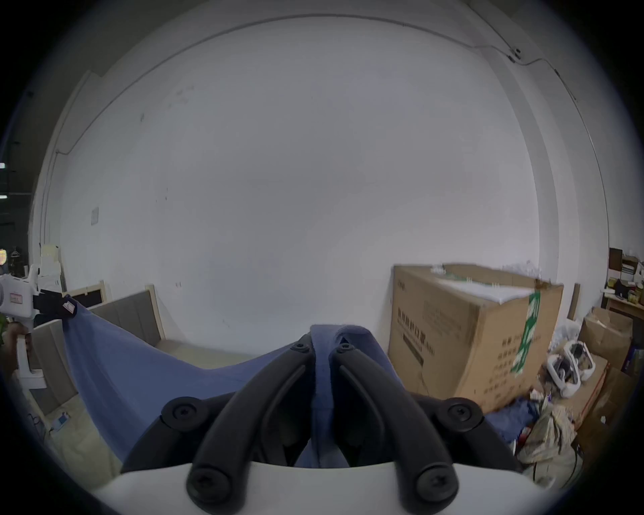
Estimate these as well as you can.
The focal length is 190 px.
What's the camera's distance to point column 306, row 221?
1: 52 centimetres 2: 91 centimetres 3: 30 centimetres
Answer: 2
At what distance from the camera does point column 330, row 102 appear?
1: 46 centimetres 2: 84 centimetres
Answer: 2
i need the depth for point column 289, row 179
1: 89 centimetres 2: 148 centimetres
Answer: 1
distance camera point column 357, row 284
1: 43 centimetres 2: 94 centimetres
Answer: 2
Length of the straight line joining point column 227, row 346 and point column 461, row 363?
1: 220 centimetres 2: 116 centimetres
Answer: 2
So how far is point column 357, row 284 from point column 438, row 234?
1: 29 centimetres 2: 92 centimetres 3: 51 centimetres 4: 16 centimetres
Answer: 3
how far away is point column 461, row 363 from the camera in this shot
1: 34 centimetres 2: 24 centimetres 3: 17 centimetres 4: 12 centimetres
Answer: 1
